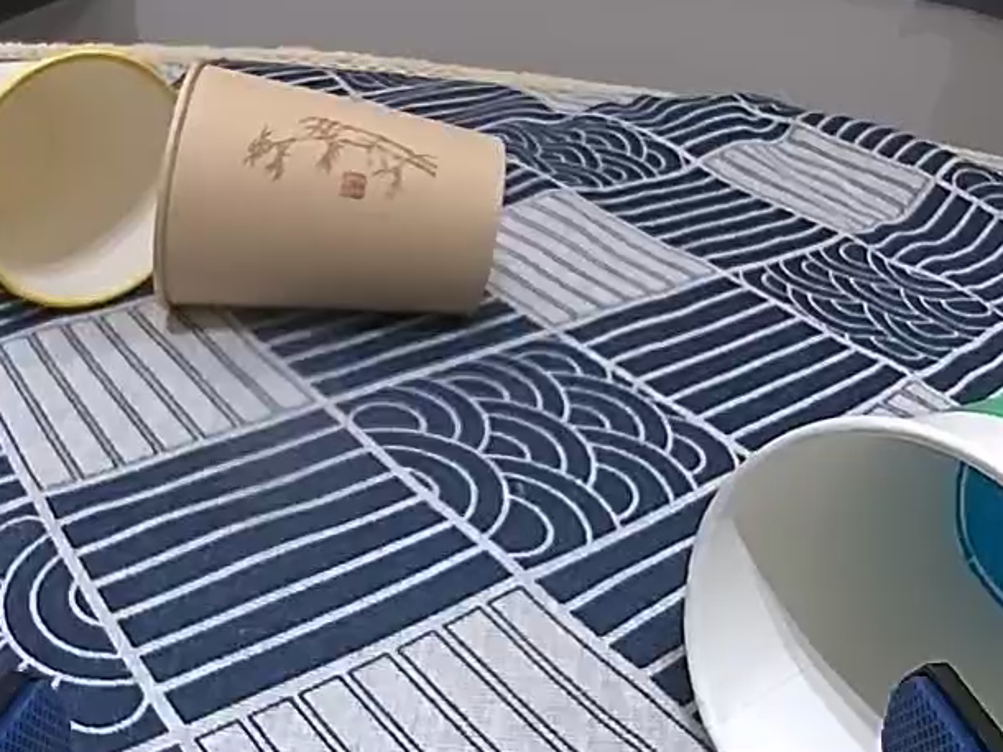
Which side of the image would the yellow-rimmed cup at pixel x=51, y=150 move toward on its way to the brown cup at pixel x=298, y=194, the left or the right? Return JSON. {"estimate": "right"}
Is the brown cup at pixel x=298, y=194 broader than 10 cm? Return JSON. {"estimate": false}
